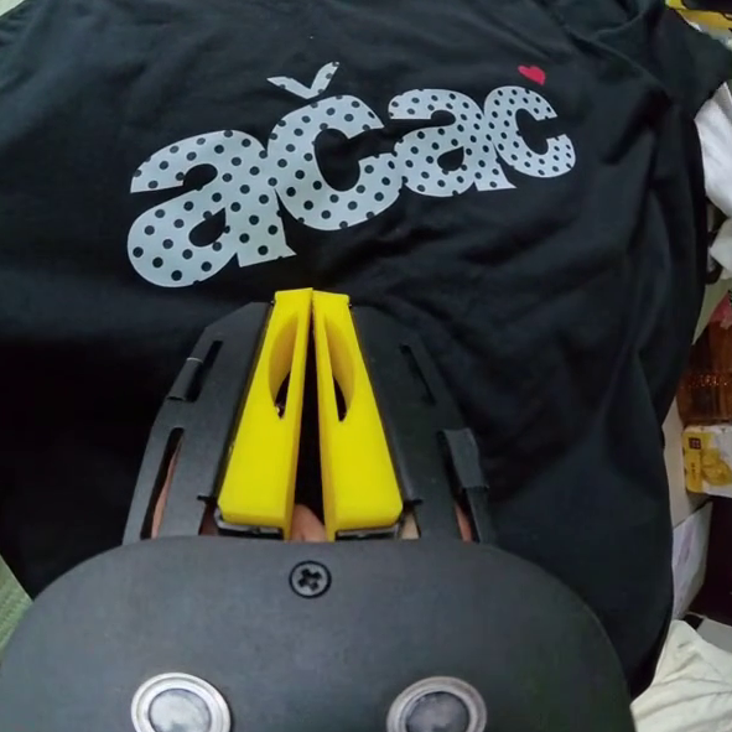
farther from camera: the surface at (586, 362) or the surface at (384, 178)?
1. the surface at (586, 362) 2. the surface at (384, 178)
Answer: 1
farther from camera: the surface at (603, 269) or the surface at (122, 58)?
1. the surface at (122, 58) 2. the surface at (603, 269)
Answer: 2
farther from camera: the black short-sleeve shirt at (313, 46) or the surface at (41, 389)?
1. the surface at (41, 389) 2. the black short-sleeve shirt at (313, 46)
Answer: 2
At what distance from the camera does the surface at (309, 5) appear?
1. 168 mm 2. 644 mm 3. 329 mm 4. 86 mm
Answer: 1
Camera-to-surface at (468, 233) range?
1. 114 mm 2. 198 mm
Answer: 2
